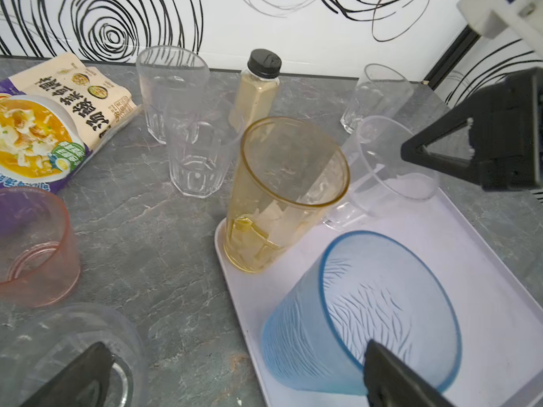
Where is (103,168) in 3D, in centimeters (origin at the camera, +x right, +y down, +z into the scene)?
(-20.3, -3.9, 29.6)

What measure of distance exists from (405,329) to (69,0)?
55.7 cm

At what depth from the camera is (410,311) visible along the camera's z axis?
0.189 meters

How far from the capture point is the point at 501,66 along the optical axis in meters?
0.649

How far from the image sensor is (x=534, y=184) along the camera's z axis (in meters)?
0.174

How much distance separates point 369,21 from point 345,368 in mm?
627

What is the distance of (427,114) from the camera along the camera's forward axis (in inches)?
24.80

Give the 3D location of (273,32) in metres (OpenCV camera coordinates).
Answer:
(0.000, -0.307, 0.514)

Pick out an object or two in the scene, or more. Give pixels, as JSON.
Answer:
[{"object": "pink tumbler", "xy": [8, 249]}]

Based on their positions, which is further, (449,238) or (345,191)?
(449,238)

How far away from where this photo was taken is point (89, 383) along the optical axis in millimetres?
74

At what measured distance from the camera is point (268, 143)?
0.724 feet

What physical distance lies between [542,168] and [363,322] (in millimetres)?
142

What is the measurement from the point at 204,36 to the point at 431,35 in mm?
522

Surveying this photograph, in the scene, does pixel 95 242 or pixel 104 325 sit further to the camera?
pixel 95 242

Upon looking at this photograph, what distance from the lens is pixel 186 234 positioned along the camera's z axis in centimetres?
28.8

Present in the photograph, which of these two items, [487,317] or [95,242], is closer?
[95,242]

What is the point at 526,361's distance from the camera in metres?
0.346
